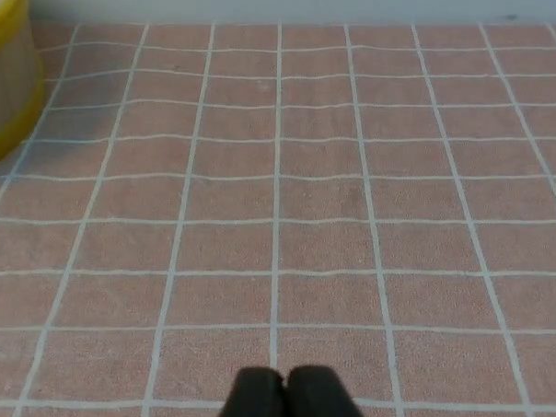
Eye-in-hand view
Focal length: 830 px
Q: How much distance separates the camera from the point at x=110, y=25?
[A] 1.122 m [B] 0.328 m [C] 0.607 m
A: [C]
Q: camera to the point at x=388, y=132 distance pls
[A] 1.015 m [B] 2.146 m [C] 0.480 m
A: [C]
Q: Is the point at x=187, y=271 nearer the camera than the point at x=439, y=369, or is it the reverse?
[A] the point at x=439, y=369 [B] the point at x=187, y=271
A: [A]
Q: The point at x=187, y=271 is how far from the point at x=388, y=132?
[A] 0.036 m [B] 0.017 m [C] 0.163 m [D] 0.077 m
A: [C]
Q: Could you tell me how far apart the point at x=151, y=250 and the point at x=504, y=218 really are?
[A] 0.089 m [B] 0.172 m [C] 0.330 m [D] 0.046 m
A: [B]
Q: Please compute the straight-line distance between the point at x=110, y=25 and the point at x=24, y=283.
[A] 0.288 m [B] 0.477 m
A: [A]
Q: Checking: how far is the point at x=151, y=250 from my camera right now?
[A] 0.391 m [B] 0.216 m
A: [A]
